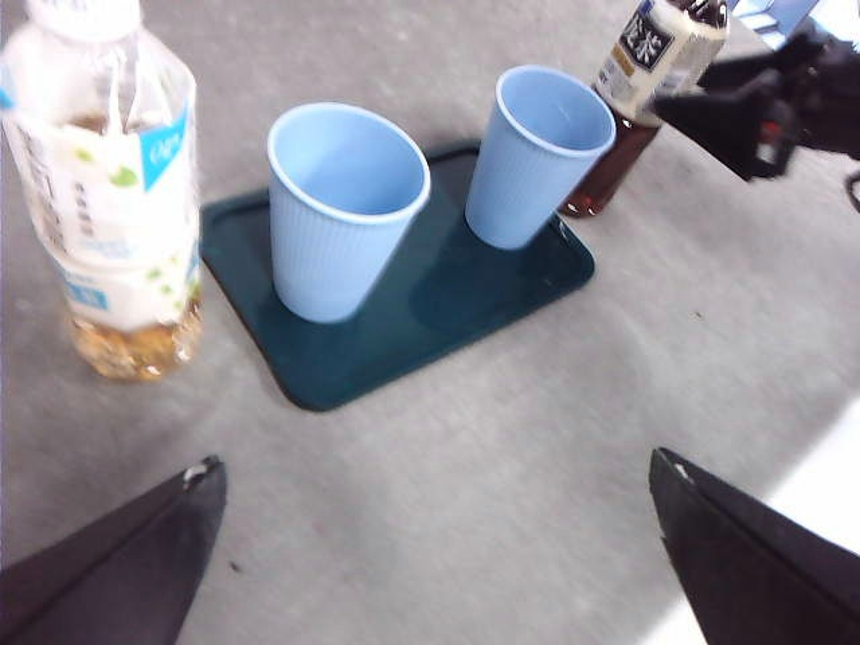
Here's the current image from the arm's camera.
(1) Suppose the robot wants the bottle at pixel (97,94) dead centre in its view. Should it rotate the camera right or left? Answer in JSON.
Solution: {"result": "left"}
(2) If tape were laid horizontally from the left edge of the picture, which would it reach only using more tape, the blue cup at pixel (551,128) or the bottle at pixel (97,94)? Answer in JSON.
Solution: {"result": "the blue cup"}
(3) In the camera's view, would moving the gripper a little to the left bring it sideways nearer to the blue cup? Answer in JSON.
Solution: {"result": "no"}
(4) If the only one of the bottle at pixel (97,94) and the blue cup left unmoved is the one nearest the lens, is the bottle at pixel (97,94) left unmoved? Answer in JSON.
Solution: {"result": "yes"}
